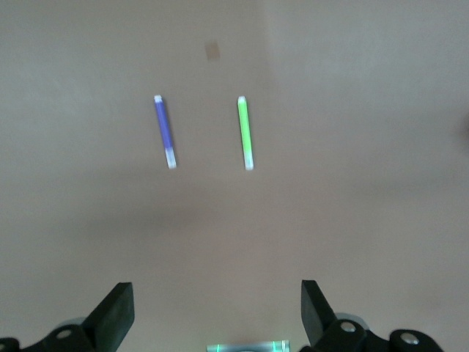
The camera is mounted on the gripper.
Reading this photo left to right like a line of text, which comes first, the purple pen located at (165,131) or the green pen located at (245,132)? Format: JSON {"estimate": "the purple pen"}
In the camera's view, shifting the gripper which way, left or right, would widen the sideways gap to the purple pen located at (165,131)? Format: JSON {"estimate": "right"}
